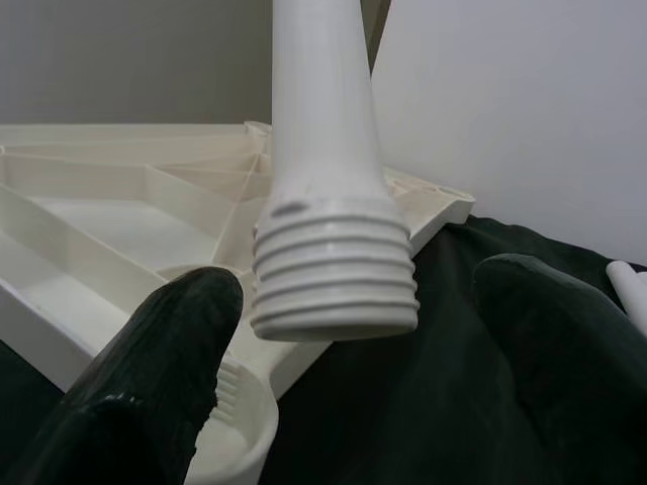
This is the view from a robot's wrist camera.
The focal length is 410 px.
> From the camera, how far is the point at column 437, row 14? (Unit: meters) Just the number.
0.558
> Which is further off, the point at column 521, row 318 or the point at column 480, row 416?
point at column 480, row 416
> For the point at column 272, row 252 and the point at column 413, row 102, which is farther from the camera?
point at column 413, row 102
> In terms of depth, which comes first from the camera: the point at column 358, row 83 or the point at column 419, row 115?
point at column 358, row 83
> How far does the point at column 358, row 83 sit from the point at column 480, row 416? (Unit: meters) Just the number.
0.163
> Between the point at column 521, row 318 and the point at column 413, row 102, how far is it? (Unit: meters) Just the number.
0.572
